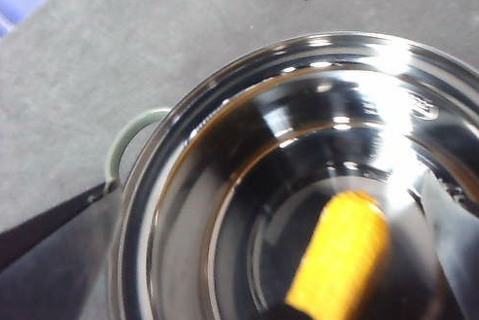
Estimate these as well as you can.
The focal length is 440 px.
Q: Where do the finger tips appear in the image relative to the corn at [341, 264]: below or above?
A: above
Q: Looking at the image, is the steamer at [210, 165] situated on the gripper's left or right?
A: left
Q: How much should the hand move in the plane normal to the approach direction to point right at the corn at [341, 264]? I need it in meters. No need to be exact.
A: right by 0.04 m / down by 0.10 m
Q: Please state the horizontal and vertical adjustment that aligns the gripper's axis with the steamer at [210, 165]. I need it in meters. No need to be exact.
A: left by 0.04 m / down by 0.07 m
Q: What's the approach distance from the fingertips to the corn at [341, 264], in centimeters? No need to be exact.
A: about 8 cm
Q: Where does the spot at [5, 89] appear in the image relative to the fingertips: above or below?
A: above
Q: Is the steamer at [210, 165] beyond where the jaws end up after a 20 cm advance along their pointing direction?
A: no
